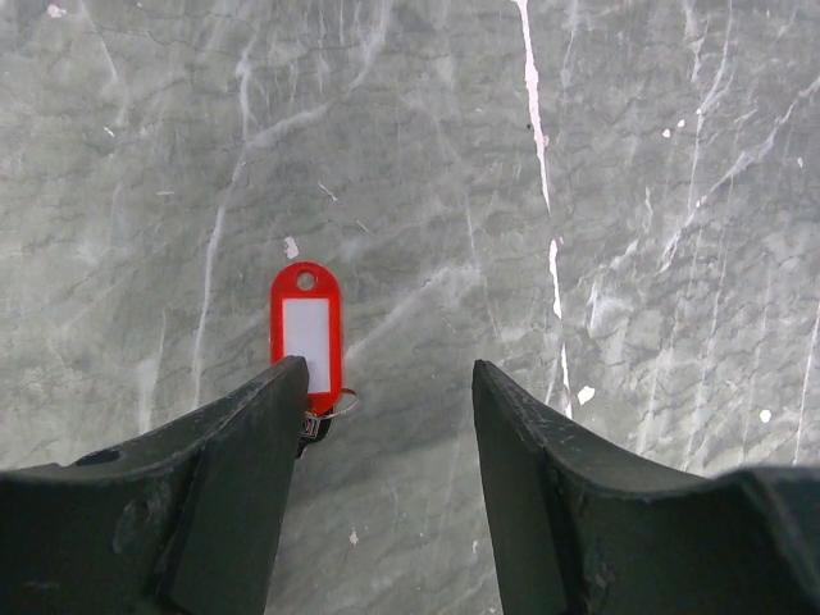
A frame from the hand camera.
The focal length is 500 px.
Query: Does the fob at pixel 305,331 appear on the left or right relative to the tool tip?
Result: Left.
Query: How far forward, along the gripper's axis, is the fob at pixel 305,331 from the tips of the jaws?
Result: 0.6in.
